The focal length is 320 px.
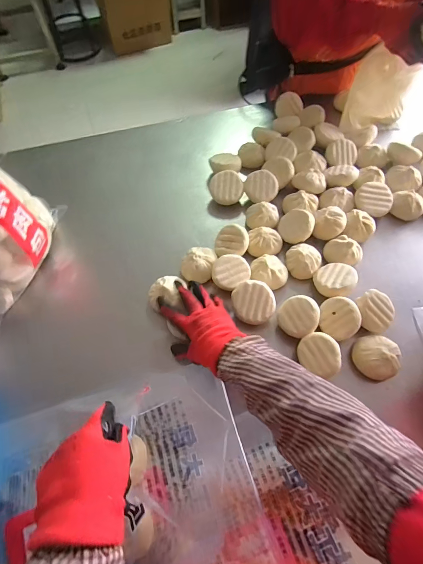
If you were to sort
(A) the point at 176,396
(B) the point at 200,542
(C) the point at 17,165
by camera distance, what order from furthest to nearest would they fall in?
(C) the point at 17,165
(A) the point at 176,396
(B) the point at 200,542

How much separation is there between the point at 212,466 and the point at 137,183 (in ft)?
2.12

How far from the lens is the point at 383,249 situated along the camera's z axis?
2.215ft

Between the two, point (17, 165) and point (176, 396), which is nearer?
point (176, 396)

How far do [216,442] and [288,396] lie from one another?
0.20m

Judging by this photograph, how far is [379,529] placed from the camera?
244mm

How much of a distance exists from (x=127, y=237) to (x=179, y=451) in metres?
0.45

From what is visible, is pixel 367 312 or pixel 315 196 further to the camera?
pixel 315 196

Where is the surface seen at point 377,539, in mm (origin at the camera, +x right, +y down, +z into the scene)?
(128, 199, 245)

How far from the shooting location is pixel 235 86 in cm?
236.2

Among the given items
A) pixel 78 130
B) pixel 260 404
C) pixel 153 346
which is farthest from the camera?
pixel 78 130

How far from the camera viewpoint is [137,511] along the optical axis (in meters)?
0.38

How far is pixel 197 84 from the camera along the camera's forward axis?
8.065 ft

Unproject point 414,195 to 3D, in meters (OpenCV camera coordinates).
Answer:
(0.448, -0.191, 0.699)

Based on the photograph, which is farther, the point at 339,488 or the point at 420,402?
the point at 420,402

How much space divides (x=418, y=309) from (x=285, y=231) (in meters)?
0.30

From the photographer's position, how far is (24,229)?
56.8 centimetres

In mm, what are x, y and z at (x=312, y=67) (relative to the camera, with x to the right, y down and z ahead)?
(287, -606, 899)

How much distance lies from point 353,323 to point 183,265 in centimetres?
33.7

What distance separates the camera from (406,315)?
625 mm

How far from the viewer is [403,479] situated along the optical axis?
0.25 metres

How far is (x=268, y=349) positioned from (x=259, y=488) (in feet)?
0.69

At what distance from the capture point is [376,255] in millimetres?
676
